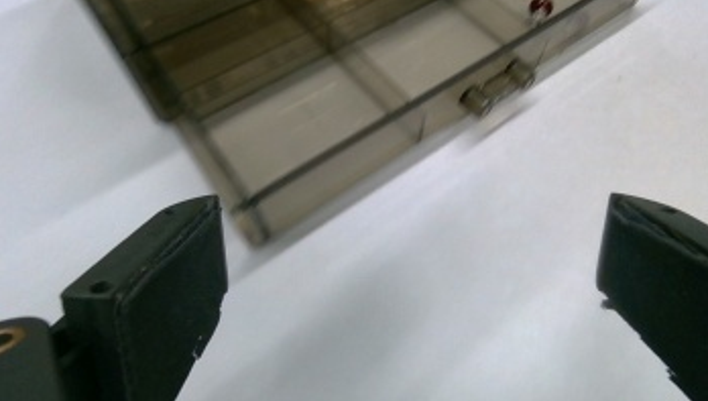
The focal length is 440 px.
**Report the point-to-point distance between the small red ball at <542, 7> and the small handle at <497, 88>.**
7.6 cm

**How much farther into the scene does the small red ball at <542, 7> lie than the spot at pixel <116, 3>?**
6.7 cm

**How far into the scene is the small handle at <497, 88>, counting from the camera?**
17.7 cm

